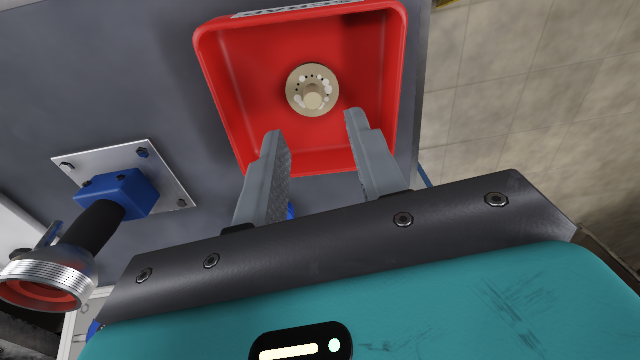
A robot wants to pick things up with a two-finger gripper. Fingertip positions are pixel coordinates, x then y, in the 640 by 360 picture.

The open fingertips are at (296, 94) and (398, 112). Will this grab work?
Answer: No

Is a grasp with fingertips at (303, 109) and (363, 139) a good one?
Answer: No

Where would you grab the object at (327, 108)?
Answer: [[274, 94], [352, 88]]

